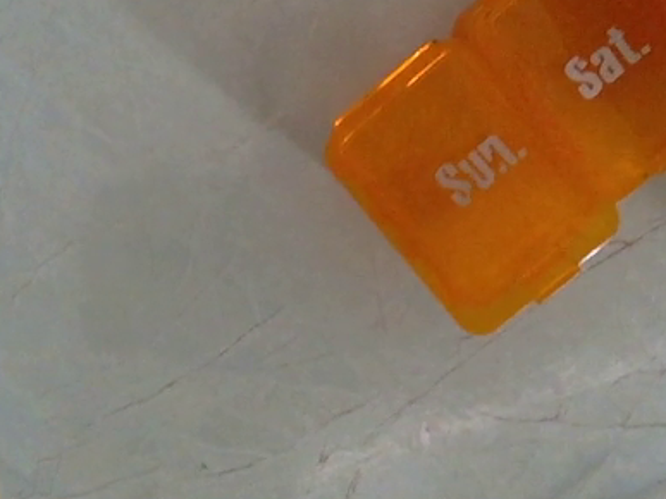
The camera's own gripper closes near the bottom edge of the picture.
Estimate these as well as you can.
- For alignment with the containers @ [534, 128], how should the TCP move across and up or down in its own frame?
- It's 31 millimetres right and 40 millimetres up in the gripper's frame.
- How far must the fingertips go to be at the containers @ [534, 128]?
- That's about 60 millimetres.
